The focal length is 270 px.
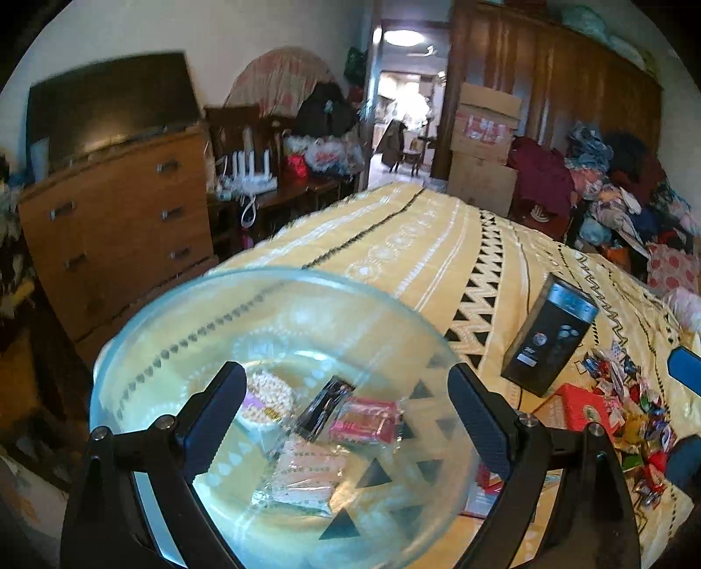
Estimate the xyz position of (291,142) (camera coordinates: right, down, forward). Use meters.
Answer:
(-0.414, -1.061, 1.676)

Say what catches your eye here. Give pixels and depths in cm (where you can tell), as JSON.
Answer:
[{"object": "glass bowl", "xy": [184, 333]}, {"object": "bed", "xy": [416, 245], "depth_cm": 72.9}]

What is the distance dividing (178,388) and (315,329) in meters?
0.22

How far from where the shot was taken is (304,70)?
1566 millimetres

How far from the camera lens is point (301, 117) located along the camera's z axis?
5.566 feet

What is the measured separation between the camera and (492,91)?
1185 mm

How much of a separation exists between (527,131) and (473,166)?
0.72m

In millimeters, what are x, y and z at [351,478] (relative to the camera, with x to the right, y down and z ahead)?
(2, 203, 242)

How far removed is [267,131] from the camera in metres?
1.54

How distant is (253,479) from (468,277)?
0.63 metres

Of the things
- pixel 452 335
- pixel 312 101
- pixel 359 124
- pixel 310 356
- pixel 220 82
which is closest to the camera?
pixel 310 356

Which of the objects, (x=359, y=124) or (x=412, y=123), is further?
(x=412, y=123)

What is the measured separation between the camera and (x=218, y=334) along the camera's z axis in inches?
14.56

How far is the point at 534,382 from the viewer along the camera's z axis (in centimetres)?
36.2

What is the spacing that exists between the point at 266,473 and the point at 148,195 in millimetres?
992

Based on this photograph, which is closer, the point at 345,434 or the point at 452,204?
the point at 345,434

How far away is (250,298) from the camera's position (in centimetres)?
35.5

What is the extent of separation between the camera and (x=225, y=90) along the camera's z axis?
3.718 ft
